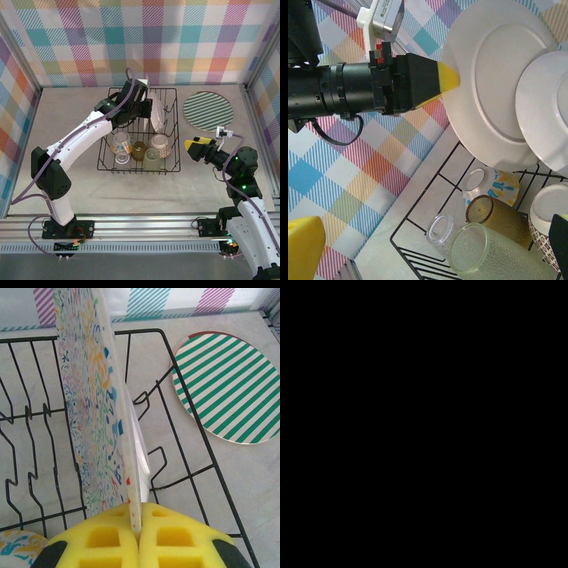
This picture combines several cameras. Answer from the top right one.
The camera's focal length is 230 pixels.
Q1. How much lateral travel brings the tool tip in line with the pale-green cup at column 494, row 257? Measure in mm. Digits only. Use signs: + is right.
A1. 60

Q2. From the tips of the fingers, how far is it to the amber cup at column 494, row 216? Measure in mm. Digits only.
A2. 239

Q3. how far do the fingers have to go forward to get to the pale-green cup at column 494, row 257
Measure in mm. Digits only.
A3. 87

